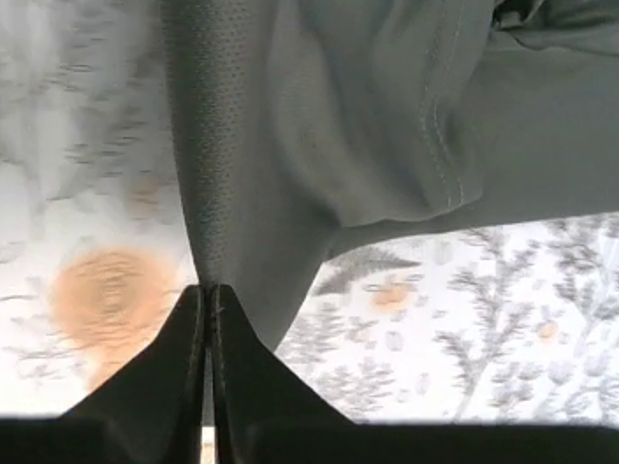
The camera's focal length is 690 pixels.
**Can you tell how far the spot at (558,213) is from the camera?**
around 32.6 centimeters

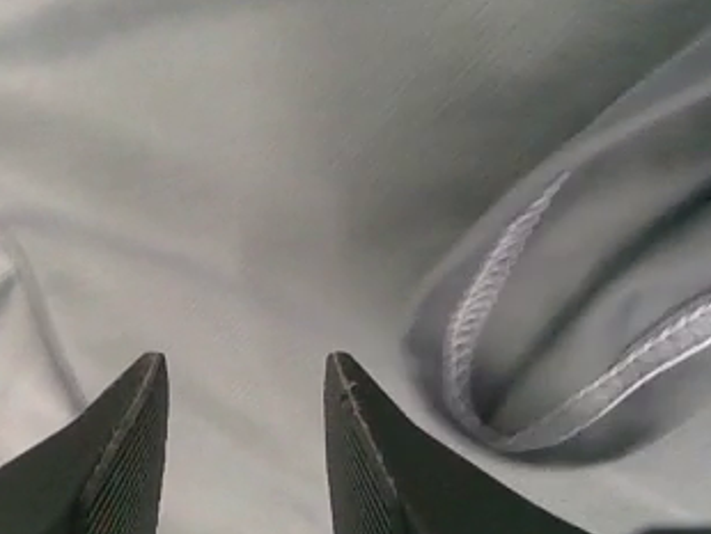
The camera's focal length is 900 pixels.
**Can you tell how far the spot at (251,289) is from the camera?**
around 20.1 centimeters

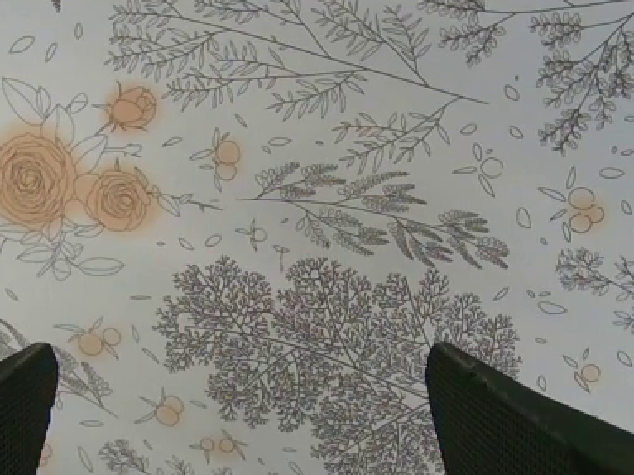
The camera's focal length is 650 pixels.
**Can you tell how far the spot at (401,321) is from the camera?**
around 27.8 centimeters

